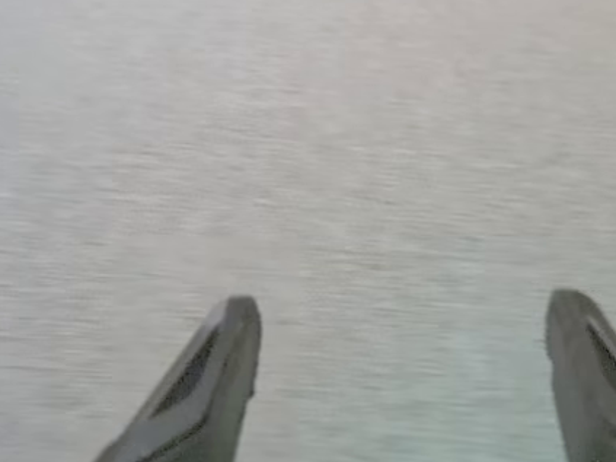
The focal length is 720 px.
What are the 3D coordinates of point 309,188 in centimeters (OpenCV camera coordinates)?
(0.1, -1.2, 20.1)

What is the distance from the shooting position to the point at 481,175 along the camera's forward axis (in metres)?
0.203

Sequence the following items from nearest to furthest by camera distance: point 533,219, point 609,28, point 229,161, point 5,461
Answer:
point 5,461, point 533,219, point 229,161, point 609,28

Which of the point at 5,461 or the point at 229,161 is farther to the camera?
the point at 229,161

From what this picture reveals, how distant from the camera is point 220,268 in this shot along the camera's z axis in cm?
18.0

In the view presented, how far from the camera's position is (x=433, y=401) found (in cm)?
15.0

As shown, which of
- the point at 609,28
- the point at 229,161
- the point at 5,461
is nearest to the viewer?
the point at 5,461

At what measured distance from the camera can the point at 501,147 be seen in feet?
0.698

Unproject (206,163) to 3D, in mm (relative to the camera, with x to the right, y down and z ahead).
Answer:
(-29, -19, 212)

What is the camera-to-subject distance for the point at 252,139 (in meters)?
0.221

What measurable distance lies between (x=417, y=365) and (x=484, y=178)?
6.9 cm

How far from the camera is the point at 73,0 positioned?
1.012 feet

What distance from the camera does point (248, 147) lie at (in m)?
0.217

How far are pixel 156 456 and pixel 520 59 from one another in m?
0.216

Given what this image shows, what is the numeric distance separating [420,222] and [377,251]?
1.6cm

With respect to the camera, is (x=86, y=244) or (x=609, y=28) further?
(x=609, y=28)

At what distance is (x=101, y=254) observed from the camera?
0.613ft

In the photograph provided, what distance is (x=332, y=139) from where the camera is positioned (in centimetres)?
21.9

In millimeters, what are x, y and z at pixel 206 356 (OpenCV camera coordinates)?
(-14, 17, 100)

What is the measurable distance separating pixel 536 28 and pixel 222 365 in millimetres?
226

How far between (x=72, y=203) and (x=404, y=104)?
0.104 m

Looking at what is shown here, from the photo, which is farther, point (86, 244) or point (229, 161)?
point (229, 161)

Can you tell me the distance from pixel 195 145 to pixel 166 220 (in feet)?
0.111
